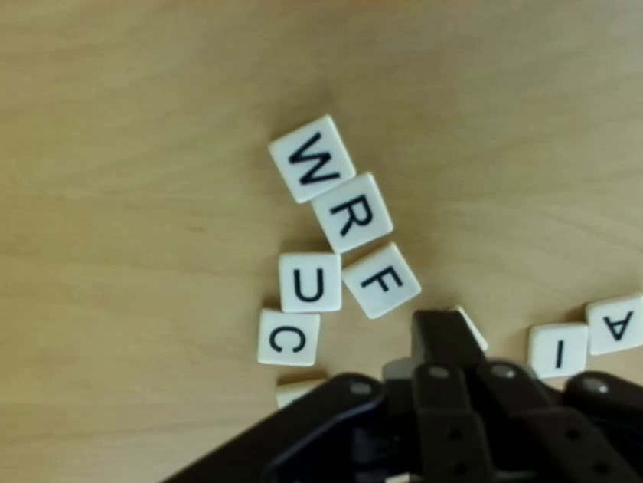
From the image, the width of the tile at x=311, y=158 is estimated at 0.019 m.
